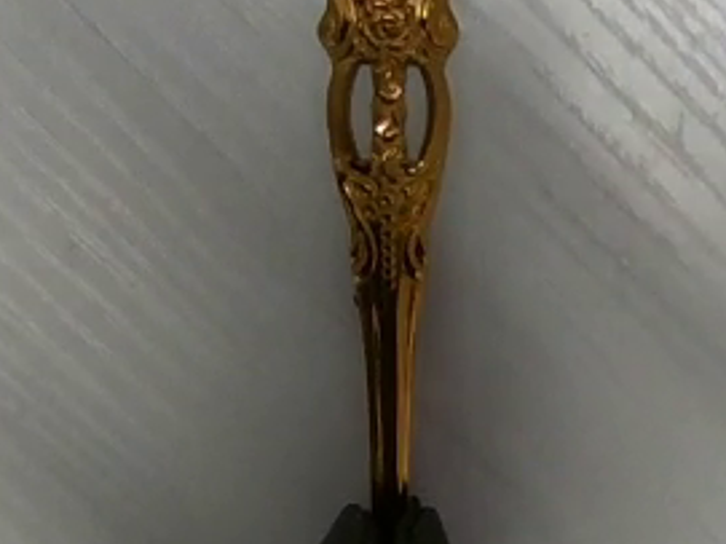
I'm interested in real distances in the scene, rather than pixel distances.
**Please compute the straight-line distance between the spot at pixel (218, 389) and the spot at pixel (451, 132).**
Around 4.6cm, point to point.

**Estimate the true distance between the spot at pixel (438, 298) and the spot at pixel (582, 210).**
They're about 2.2cm apart.

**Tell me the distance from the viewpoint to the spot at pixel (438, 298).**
I'd estimate 13.8cm.

